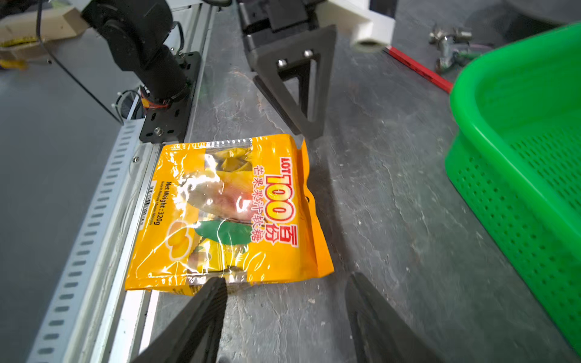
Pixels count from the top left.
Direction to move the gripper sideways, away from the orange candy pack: right.
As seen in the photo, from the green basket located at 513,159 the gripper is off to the left.
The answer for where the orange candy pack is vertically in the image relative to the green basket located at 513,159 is down.
